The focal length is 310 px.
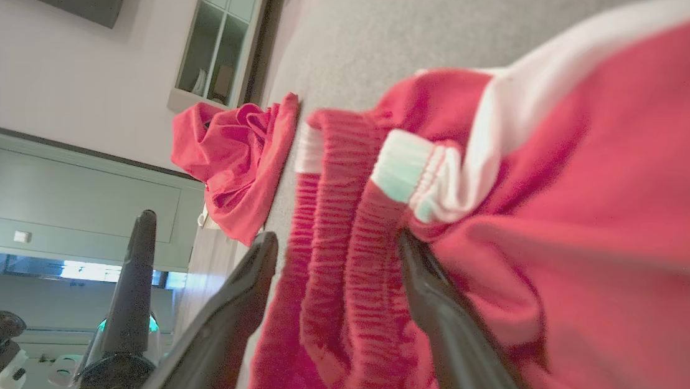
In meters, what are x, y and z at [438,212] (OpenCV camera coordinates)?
(0.029, 0.006, 0.095)

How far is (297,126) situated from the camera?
11.51 inches

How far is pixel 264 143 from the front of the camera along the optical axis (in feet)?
1.103

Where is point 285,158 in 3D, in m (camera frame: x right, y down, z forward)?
(-0.058, -0.035, 0.302)

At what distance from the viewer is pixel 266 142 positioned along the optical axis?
0.328m

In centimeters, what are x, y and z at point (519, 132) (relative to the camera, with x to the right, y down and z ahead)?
(4.8, -1.7, 8.7)

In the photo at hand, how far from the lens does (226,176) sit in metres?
0.336

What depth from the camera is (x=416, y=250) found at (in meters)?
0.096

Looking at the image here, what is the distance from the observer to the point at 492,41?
0.377ft

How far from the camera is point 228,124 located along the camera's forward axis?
340 mm

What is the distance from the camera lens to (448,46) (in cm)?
13.7

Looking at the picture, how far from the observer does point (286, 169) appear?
0.974 ft
